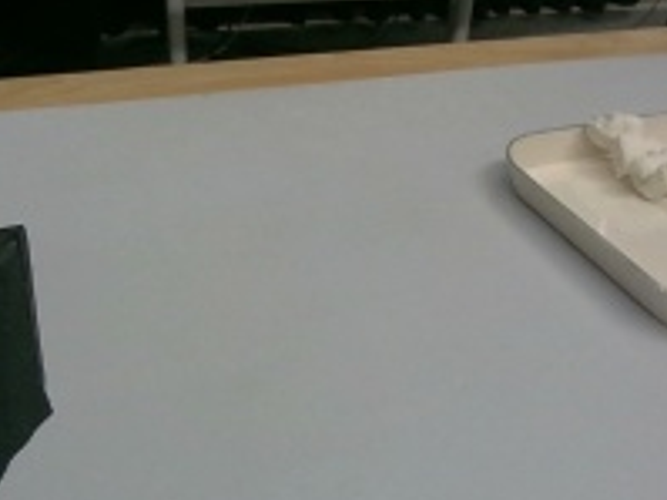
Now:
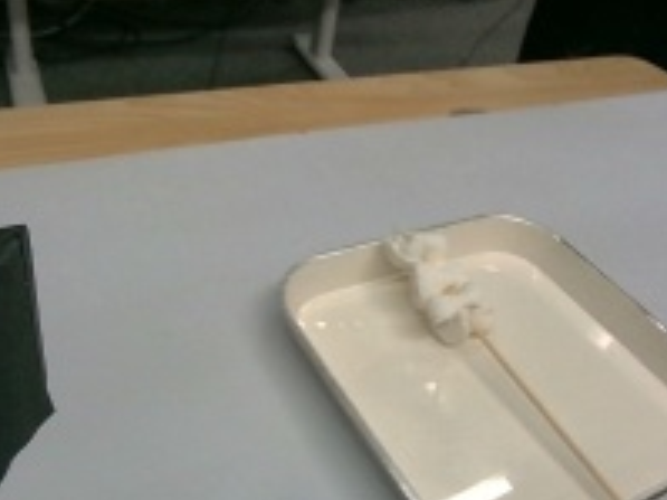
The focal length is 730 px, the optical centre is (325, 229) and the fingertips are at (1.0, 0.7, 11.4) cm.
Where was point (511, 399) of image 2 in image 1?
out of view
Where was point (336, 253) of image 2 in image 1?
[545, 135]
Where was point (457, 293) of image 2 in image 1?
[657, 155]
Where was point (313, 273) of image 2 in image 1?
[530, 147]
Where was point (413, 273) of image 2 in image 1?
[617, 144]
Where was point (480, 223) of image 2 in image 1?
[666, 119]
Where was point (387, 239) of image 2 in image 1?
[588, 123]
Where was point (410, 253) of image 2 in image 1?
[612, 128]
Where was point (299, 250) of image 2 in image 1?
[509, 136]
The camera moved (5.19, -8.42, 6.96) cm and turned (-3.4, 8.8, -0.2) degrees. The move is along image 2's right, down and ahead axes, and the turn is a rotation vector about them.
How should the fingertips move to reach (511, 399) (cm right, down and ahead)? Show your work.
Same point in image 1: out of view, so can't triangulate
Estimated depth ≈ 29.1 cm
Right of the camera = (x - centre x) · depth / focal length = (511 - 325) · 29.1 / 730 = 7.4 cm
Down from the camera = (y - centre y) · depth / focal length = (399 - 229) · 29.1 / 730 = 6.8 cm
From the fingertips = (right, down, depth) - fingertips = (7.4, 6.8, 29.1) - (1.0, 0.7, 11.4) = (6.4, 6.1, 17.7) cm
Between the fingers? no
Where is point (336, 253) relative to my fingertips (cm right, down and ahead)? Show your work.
Same point in image 1: (545, 135)
Lens distortion: small
Corrected for the turn = (545, 135) rotated by (3.4, -8.8, 0.2) degrees = (429, 95)
Disparity in y = 95 - 253 = -158 px
Pixels from centre = 95 - 229 = -134 px
Depth = (focal length · move down - pixels from centre · move ahead) / disparity = (730 · (-8.42) - (-134) · 6.96) / (-158) = (-6146.6 - (-932.64)) / (-158) = -5213.96 / (-158) = 33.0 cm
Right of the camera = (x - centre x) · depth / focal length = (336 - 325) · 33.0 / 730 = 0.5 cm
Down from the camera = (y - centre y) · depth / focal length = (253 - 229) · 33.0 / 730 = 1.1 cm
From the fingertips = (right, down, depth) - fingertips = (0.5, 1.1, 33.0) - (1.0, 0.7, 11.4) = (-0.5, 0.4, 21.6) cm
Between the fingers? no
